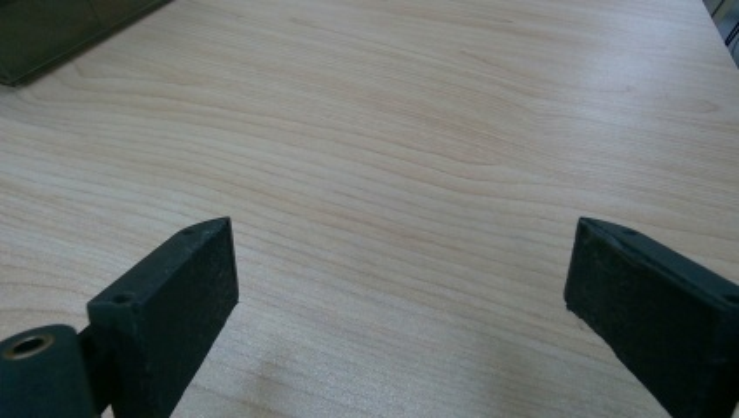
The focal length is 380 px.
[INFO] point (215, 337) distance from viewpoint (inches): 3
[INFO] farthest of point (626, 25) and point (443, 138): point (626, 25)
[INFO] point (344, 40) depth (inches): 9
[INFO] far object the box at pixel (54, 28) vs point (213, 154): box at pixel (54, 28)
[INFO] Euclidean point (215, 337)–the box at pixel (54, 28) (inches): 9
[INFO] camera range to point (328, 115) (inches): 7
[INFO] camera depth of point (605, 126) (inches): 7
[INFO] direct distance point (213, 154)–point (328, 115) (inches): 2
